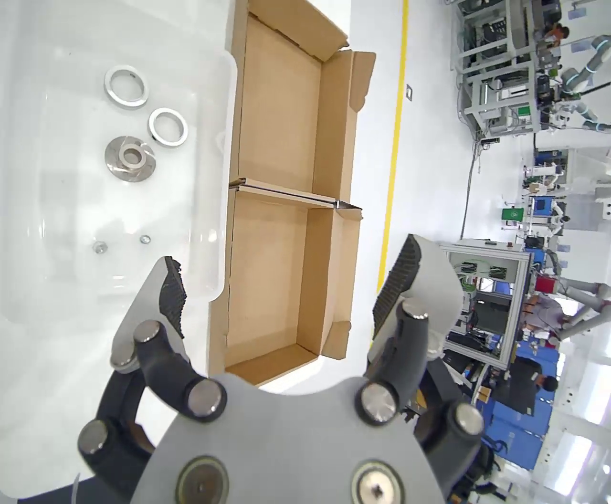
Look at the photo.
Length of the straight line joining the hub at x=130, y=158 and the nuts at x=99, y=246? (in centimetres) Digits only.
11.7

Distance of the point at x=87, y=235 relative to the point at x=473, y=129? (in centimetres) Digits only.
446.4

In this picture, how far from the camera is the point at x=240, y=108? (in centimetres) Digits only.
32.8

